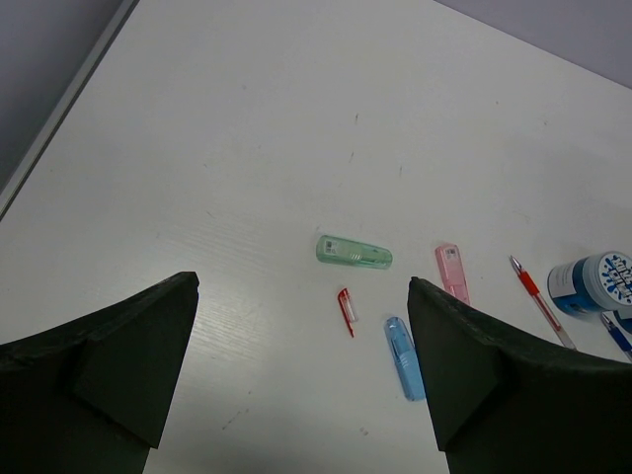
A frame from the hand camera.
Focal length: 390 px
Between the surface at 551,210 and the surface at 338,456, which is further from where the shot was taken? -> surface at 551,210
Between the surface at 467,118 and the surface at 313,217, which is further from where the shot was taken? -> surface at 467,118
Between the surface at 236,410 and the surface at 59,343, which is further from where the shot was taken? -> surface at 236,410
